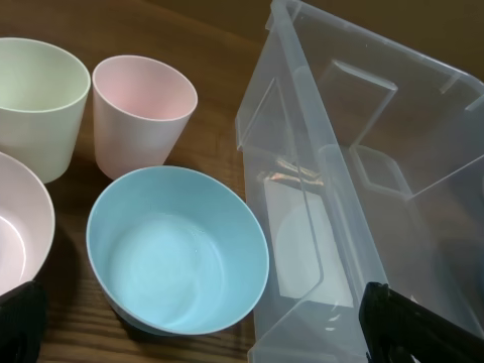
How far to go forward till I'm level with the container at (376, 131)?

The container at (376, 131): 0.343 metres.

Is the container at (376, 131) to the gripper's left or to its right?

Right.

